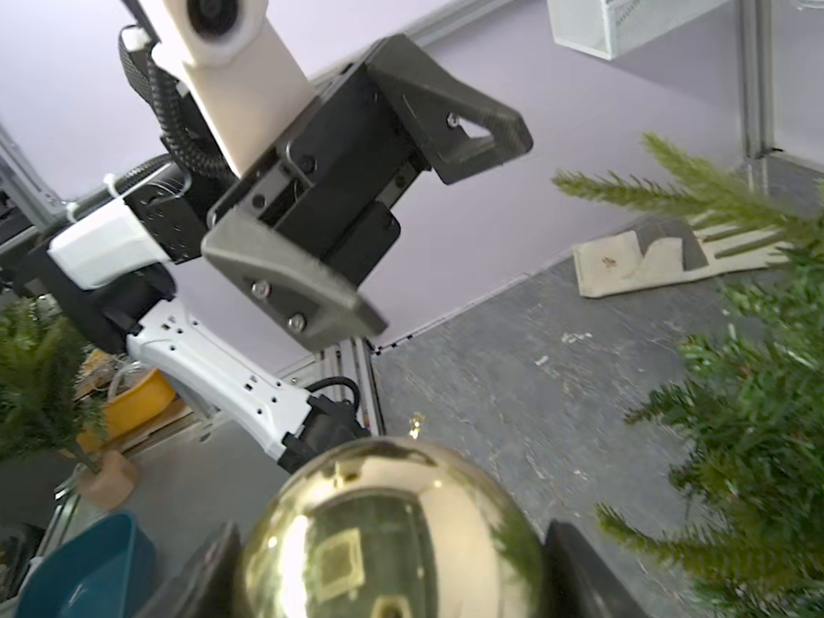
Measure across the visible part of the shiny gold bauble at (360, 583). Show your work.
True size ~ 5.1 cm
Edges: (233, 583), (548, 583)
Apparent size = 548 - 233 = 315 px
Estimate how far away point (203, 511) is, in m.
0.701
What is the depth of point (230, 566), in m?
0.089
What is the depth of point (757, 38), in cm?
71.0
